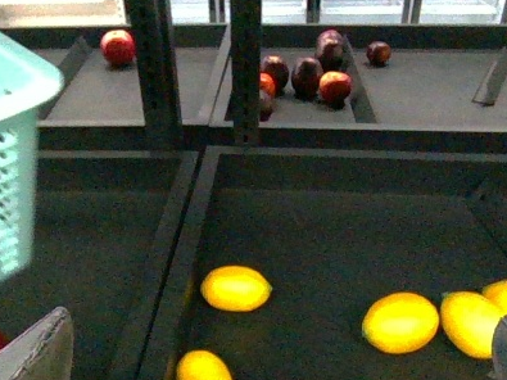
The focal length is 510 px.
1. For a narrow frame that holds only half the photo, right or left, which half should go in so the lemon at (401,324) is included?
Right.
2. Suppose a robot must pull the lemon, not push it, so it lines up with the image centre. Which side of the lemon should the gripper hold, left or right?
Left.
